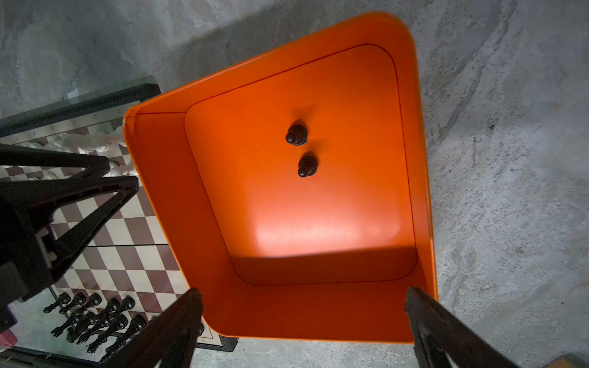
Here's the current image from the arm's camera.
Which way should the square brown-and-cream chessboard @ x=125, y=265 slide to get closer to the centre of the photo, left or right? Format: JSON
=> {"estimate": "right"}
Hooking the black pawn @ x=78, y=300 and towing it rightward across the picture would take it which way, toward the centre or away from the centre? Format: JSON
=> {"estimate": "toward the centre"}
The black pawn would vanish from the frame earliest under a pan in which direction, left or right? Format: JSON
=> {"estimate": "right"}
